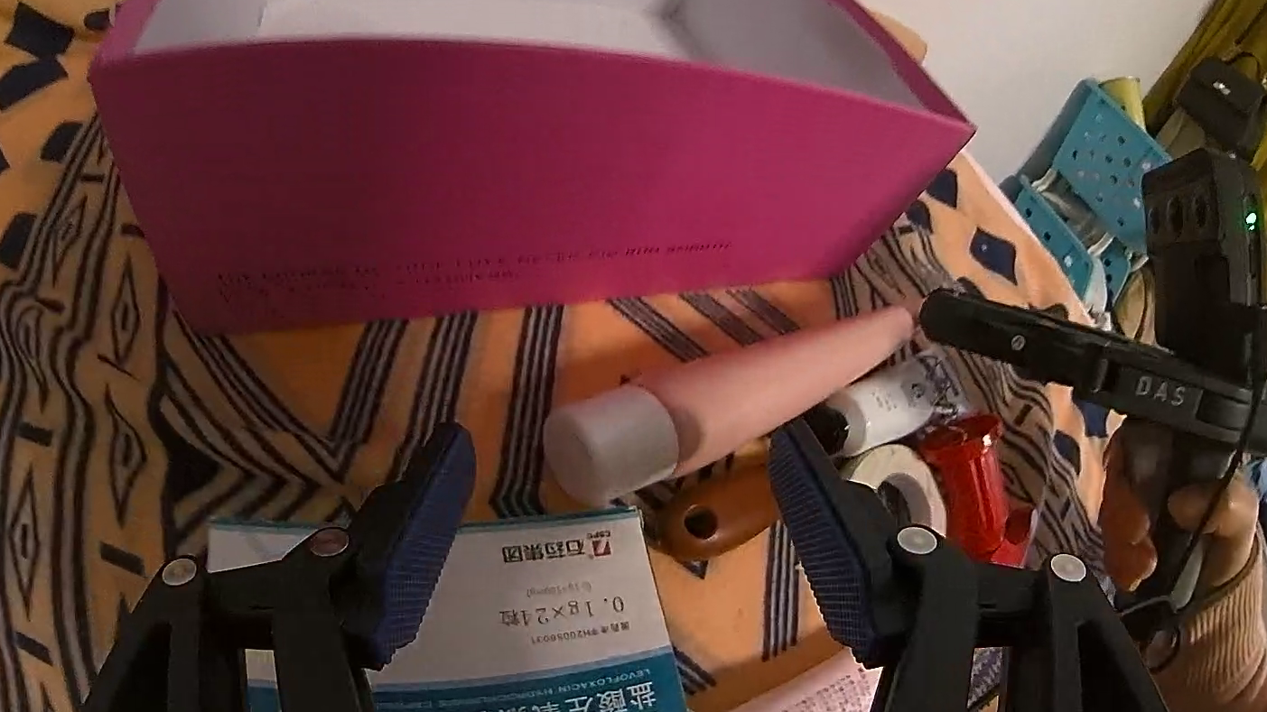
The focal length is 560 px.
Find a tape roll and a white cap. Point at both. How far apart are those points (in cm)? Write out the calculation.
Tape roll: pixel (889, 469), depth ≈ 17.9 cm
White cap: pixel (609, 444), depth ≈ 13.2 cm
Difference in the image plane ≈ 10.4 cm
Depth difference = 17.9 - 13.2 = 4.7 cm
Distance = √(difference in the image plane² + depth difference²) = √(10.4² + 4.7²) = 11.4 cm
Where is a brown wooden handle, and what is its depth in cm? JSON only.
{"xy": [719, 513], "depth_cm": 15.4}
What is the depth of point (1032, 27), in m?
0.506
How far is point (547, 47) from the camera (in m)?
0.110
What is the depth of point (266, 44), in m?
0.084
